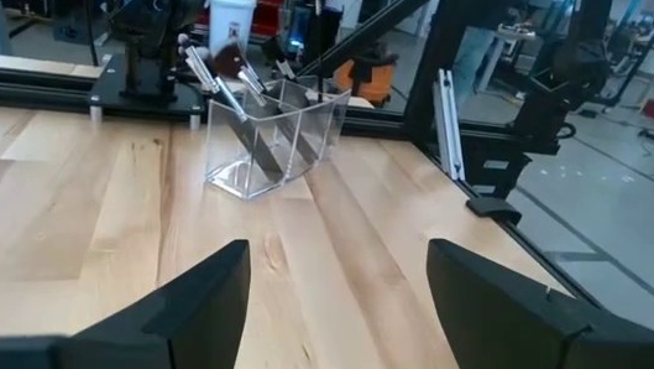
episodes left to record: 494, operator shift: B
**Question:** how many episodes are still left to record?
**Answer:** There are 494 episodes left to record.

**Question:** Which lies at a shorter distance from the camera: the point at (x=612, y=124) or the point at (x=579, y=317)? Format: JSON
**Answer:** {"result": "point at (x=579, y=317)"}

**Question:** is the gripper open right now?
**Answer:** Yes, its two fingers are spread apart.

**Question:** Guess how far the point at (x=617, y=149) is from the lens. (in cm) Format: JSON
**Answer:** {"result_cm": 433.9}

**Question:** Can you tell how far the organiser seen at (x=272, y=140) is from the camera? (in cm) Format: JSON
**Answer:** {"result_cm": 35.7}

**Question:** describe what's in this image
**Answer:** A wrist camera view over a wooden tabletop shows two black gripper fingers in front, a clear divided holder with makeup brushes toward the back, and a workshop-like space behind.

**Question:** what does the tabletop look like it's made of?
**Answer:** It looks like light-coloured wood.

